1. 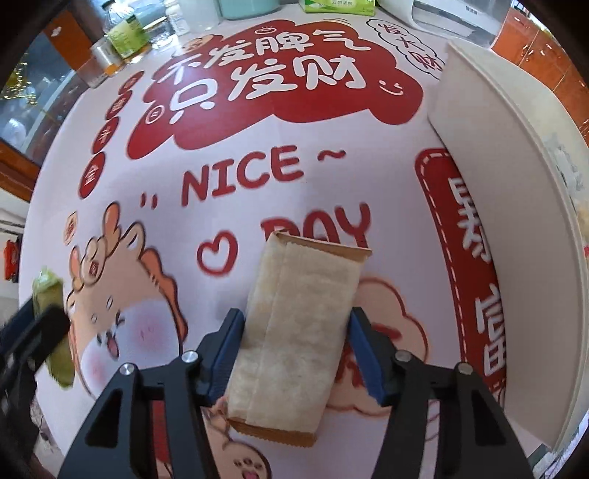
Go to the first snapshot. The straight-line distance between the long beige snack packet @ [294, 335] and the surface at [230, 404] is 2.2 inches.
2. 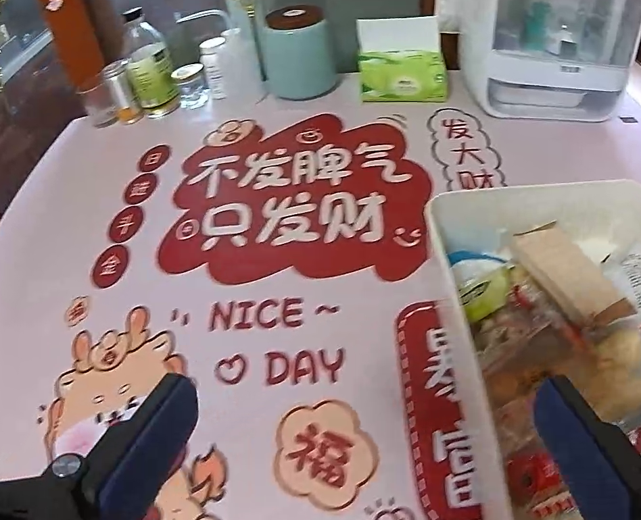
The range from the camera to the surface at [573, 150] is 19.3 inches.
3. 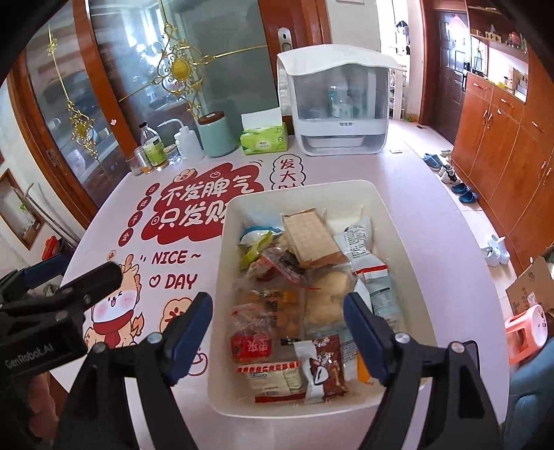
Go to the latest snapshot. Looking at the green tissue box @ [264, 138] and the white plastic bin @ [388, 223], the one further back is the green tissue box.
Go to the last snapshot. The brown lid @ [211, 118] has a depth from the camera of 21.5 inches.
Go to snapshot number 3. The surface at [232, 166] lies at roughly 22.7 inches from the camera.
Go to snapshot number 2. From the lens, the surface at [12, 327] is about 16.4 inches away.
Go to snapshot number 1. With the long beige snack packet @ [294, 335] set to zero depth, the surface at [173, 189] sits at 1.8 inches.
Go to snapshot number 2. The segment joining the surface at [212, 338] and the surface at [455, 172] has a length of 13.3 inches.
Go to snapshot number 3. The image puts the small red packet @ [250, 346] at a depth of 8.4 inches.
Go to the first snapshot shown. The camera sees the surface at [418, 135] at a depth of 5.8 inches.
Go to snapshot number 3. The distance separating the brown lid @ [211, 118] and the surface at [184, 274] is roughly 18.4 inches.
